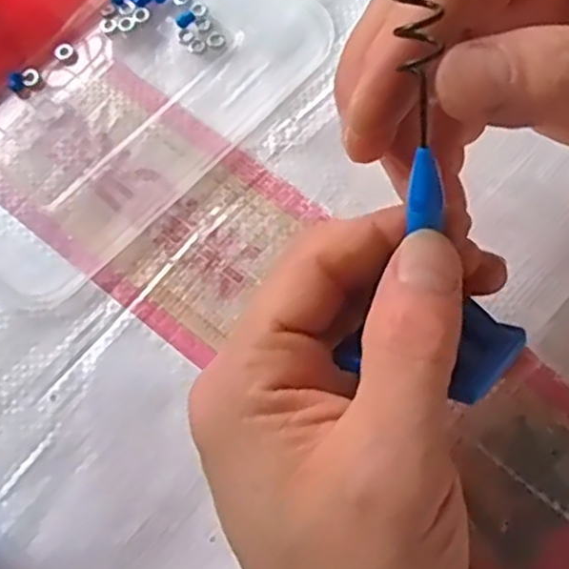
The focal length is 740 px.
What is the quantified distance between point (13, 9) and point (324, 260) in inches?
8.26

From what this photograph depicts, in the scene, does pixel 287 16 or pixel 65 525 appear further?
pixel 287 16

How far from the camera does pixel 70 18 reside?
1.033ft

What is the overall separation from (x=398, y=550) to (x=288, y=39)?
210 mm

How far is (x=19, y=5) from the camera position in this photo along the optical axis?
31.9 centimetres

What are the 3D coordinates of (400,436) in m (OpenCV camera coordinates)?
(0.025, 0.032, 0.164)

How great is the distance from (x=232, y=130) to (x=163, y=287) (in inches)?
2.68

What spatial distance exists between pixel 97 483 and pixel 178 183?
11.2cm

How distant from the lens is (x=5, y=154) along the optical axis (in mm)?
303

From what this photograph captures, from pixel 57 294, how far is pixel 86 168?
0.051 metres

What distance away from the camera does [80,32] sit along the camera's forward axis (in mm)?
311

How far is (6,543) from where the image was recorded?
10.58 inches

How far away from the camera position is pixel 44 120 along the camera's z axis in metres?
0.306

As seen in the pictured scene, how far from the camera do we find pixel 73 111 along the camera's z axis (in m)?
0.306

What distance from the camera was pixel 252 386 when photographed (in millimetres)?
187

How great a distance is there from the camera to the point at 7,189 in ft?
0.983

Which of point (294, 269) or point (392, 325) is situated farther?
point (294, 269)

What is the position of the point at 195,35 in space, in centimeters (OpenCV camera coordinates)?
(-3.7, -10.3, 30.1)

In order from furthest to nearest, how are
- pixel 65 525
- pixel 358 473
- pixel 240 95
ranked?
pixel 240 95
pixel 65 525
pixel 358 473

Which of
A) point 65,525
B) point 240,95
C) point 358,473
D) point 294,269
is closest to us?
point 358,473

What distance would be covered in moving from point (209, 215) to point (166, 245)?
0.020 metres

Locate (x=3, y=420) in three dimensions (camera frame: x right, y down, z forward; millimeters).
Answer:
(-98, 47, 278)

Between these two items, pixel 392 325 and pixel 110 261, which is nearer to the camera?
pixel 392 325
